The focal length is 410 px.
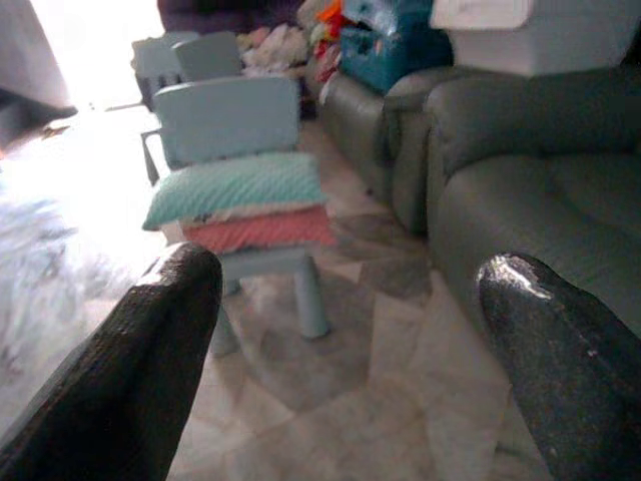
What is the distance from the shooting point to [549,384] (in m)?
0.07

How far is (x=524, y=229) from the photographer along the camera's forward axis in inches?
31.69

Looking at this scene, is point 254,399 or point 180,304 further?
point 254,399

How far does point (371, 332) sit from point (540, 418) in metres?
1.14

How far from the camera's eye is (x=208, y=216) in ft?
3.22

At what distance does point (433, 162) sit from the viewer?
43.35 inches

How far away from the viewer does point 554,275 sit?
82 millimetres

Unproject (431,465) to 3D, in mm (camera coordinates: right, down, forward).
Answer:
(232, 486, 875)

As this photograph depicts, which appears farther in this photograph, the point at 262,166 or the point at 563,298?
the point at 262,166

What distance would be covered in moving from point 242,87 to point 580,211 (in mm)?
842

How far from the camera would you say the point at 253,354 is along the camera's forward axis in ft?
3.79

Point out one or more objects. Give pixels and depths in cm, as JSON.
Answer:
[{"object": "pillows", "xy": [235, 189], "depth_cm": 97.6}]

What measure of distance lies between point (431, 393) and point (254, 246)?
57.4cm

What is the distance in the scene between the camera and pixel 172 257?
8.9cm

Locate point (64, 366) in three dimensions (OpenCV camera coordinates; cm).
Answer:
(-3.9, 1.9, 6.1)

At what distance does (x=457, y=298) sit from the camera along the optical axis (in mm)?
1135

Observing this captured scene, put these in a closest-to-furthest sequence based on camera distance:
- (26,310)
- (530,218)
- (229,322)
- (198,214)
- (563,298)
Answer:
(563,298)
(530,218)
(198,214)
(229,322)
(26,310)

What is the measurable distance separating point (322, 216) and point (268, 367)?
440mm
